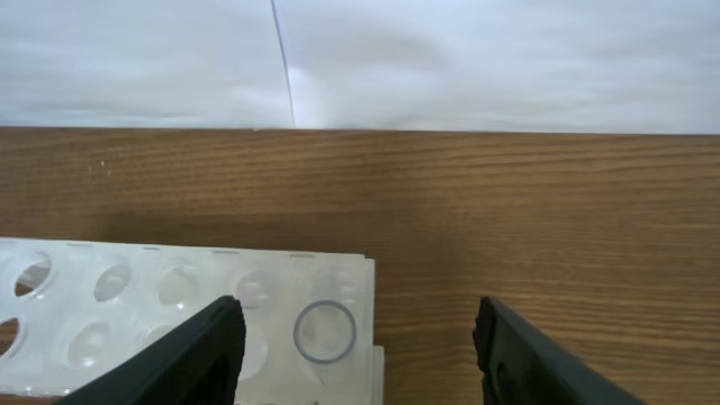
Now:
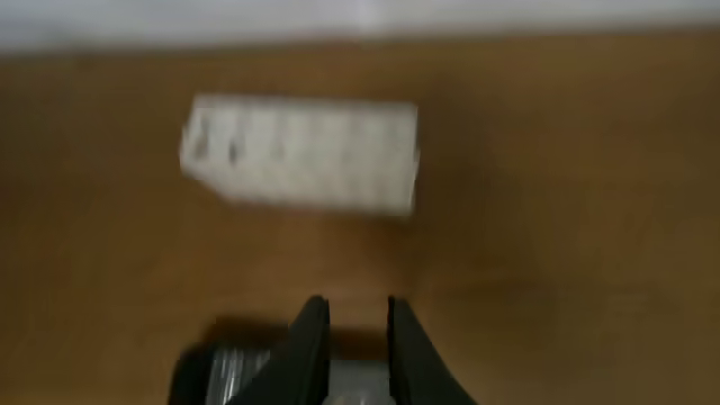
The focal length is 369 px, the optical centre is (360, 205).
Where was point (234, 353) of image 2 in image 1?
out of view
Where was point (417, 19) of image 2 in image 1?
[369, 113]
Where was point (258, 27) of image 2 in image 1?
[148, 112]
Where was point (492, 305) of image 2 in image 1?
out of view
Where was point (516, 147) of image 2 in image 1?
[517, 293]
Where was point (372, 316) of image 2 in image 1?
out of view
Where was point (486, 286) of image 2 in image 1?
out of view
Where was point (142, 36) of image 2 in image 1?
out of view
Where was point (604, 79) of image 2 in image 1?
[611, 197]
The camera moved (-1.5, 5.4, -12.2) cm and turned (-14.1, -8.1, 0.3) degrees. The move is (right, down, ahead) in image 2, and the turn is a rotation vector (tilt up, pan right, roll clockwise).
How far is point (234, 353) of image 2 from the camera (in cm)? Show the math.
Match in image 1: out of view, so can't triangulate
Estimated depth ~ 31.9 cm
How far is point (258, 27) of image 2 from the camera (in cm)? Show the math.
Match in image 1: (148, 112)
Lens distortion: small
With the camera's turn undone = (148, 112) rotated by (14.1, 8.1, -0.3) degrees = (196, 19)
Disparity in x = 196 - 258 = -62 px
Pixels from centre = 196 - 360 = -164 px
Depth = (focal length * move right - pixels from centre * move ahead) / disparity = (369 * (-1.5) - (-164) * (-12.2)) / (-62) = (-553.5 - 2000.8) / (-62) = -2554.3 / (-62) = 41.2 cm
